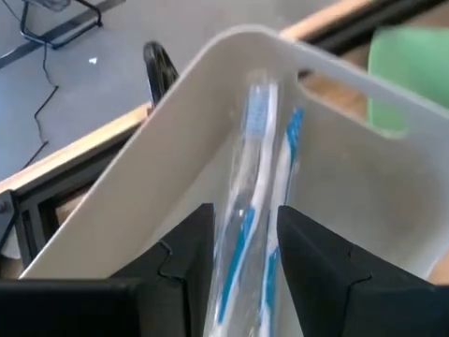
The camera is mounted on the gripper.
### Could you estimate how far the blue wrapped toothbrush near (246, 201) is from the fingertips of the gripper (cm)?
approx. 5.5 cm

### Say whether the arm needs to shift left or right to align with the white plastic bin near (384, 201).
right

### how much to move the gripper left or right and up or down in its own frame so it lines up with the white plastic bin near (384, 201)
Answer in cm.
8.9 cm right, then 2.3 cm down

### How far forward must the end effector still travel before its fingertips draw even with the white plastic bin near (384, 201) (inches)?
approx. 2.6 in

